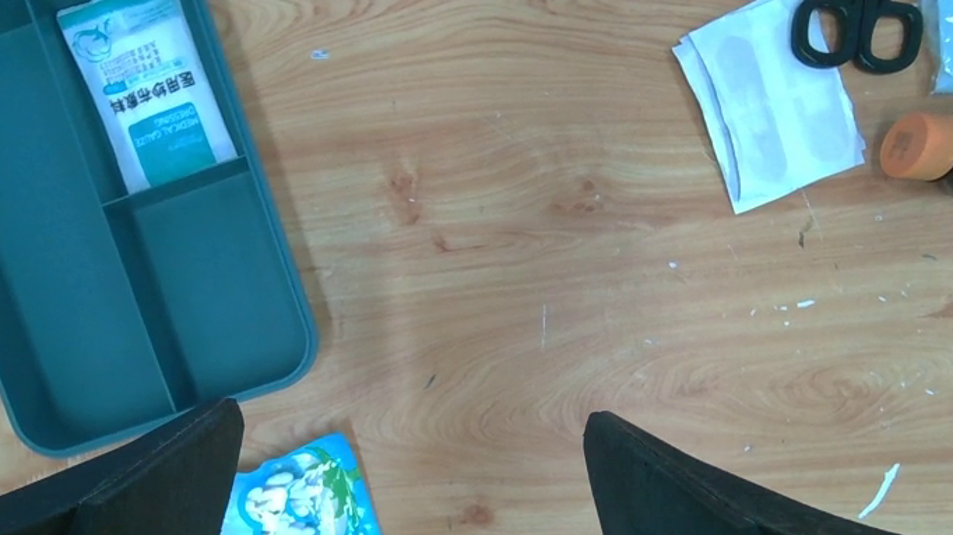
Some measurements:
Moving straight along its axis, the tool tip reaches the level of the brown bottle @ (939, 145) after 15.4 cm.
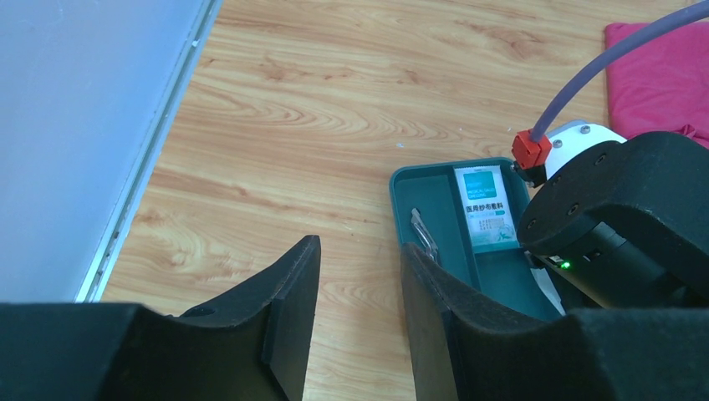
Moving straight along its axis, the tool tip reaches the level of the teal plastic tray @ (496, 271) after 12.2 cm.
